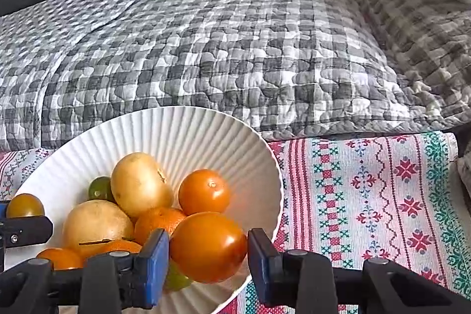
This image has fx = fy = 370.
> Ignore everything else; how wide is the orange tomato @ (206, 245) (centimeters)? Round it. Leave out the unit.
3
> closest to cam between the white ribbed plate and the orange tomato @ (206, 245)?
orange tomato
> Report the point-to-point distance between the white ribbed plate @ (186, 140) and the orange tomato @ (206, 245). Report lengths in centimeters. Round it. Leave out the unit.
16
